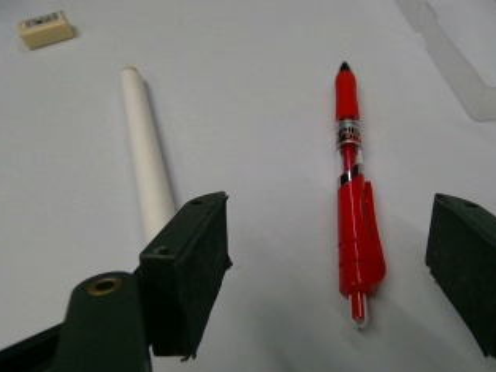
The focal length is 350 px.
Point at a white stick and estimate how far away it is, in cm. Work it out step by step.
Location: (148, 149)
Opposite edges: (132, 155), (160, 150)
Apparent size = sqrt((160 - 132)^2 + (155 - 150)^2) = 28 px
Actual size ≈ 1.3 cm
Depth = focal length * actual size / apparent size = 350 * 1.3 / 28 = 16.2 cm
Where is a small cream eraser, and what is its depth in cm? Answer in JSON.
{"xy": [46, 29], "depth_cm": 24.8}
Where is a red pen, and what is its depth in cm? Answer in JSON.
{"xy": [352, 190], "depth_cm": 13.5}
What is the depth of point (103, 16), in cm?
27.8
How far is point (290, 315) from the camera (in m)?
0.12
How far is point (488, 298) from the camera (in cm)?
7.1
